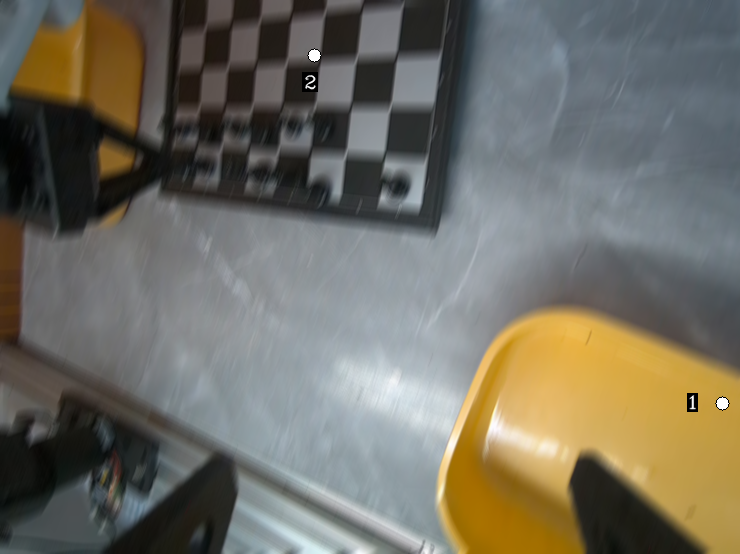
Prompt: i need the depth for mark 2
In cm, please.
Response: Roughly 29.7 cm

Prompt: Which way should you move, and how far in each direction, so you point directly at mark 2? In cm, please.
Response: Left by 7.1 cm, up by 11.1 cm

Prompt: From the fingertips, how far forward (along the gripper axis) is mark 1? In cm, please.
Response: Roughly 9.3 cm

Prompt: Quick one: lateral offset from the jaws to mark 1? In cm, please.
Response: Right by 19.8 cm

